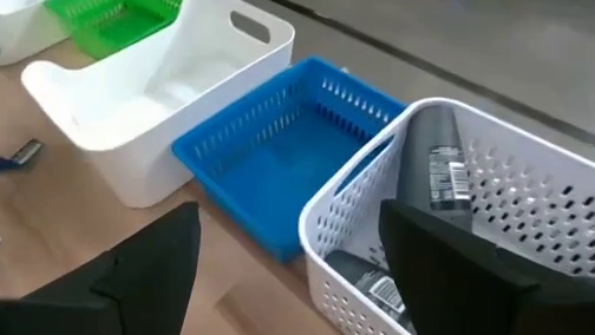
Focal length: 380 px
Q1. L/R offset to the white perforated basket at (550,199) from the tips? Roughly is fine.
A1. right by 164 millimeters

Q2. Looking down the gripper's axis, how far ahead of the tips is the white perforated basket at (550,199)? Roughly is fine.
A2. 108 millimeters

